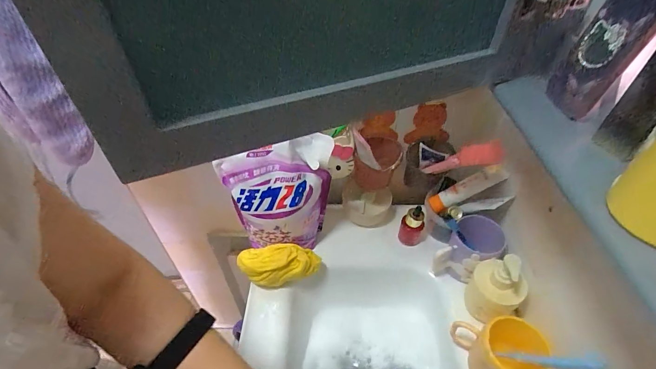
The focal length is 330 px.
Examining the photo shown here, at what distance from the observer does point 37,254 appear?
220 millimetres

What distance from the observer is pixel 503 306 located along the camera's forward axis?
0.511 m

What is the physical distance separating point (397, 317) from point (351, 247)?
16.1 cm

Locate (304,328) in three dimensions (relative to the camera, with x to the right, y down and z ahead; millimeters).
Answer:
(-46, 276, 627)

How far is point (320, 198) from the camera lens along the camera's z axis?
62.5 centimetres

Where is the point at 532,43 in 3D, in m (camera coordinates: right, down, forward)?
(0.273, -0.188, 0.436)

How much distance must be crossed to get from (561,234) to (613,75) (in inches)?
9.99

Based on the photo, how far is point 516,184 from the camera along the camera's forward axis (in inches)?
23.08

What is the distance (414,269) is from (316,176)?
275 mm

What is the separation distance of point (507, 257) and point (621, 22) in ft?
1.050

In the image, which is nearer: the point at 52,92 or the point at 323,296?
the point at 52,92

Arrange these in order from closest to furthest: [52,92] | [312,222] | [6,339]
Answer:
1. [6,339]
2. [52,92]
3. [312,222]

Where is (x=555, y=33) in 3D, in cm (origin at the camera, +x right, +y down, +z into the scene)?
(30.2, -20.0, 43.5)

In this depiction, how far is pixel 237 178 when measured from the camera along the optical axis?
56.8cm

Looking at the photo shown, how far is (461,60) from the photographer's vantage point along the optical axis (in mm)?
411

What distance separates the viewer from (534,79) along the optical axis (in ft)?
1.499

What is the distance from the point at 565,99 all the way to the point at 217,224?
805mm

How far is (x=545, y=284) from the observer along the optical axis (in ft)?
1.775

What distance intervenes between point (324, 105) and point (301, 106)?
2.6cm

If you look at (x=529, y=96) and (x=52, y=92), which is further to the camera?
(x=529, y=96)

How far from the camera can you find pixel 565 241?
0.505 m

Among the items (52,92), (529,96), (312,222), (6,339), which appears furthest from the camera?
(312,222)
